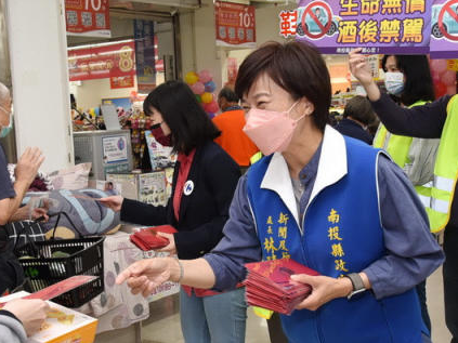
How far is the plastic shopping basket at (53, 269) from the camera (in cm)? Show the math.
Edge pixels: (17, 260), (104, 260)
Physical size ≈ 32.8 cm
Size in the image = 104 − 17 = 87 px
Focal length ≈ 740 px
Distance = focal length × physical size ÷ size in the image = 740 × 32.8 ÷ 87 = 279.0 cm
